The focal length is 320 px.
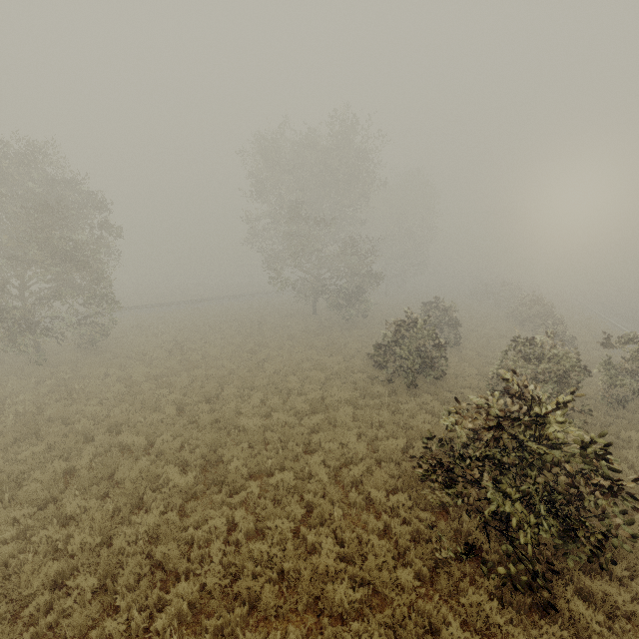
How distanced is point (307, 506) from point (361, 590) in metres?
2.58

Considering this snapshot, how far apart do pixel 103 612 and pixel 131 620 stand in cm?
65

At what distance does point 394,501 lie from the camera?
7.75 meters

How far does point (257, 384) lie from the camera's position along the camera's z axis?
14953 millimetres

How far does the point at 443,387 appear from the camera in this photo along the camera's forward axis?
15133mm

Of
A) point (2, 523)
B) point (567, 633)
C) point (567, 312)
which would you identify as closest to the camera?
point (567, 633)

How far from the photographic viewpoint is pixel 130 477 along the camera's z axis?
8.70 m

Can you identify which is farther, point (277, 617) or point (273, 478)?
point (273, 478)

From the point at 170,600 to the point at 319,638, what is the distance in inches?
110

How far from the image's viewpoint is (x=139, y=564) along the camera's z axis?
20.7 feet

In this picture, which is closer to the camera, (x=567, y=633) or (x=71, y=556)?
(x=567, y=633)

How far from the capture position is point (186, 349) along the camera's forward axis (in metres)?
20.2

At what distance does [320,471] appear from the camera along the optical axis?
8609 mm

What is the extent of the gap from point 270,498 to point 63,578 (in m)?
4.24

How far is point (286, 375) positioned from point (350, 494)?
918 cm

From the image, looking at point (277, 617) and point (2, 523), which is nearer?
point (277, 617)

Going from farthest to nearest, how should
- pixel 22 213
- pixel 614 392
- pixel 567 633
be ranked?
pixel 22 213, pixel 614 392, pixel 567 633

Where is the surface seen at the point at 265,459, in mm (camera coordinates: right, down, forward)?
(-1585, 4085, 9305)

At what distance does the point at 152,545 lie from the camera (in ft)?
21.4

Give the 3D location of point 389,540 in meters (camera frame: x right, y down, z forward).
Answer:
(1.58, 4.97, 7.18)

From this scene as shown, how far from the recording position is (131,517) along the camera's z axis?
24.5 feet

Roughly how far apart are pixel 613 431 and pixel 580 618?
8214mm

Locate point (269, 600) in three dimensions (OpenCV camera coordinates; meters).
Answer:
(-0.88, 4.88, 5.55)
